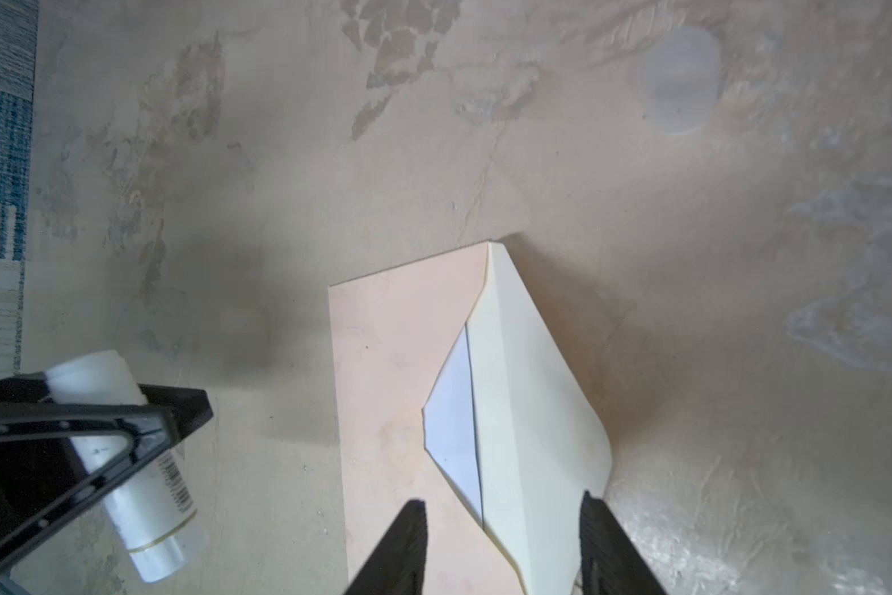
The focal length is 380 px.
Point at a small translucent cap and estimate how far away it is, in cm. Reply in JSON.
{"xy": [678, 80], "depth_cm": 15.2}
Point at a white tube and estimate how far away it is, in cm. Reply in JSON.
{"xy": [146, 477], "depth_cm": 16.0}
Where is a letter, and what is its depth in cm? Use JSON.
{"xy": [451, 421], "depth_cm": 19.0}
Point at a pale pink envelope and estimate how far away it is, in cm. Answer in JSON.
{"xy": [378, 384], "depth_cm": 21.2}
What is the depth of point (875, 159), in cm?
12.5
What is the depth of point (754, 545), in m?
0.135
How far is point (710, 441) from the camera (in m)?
0.142
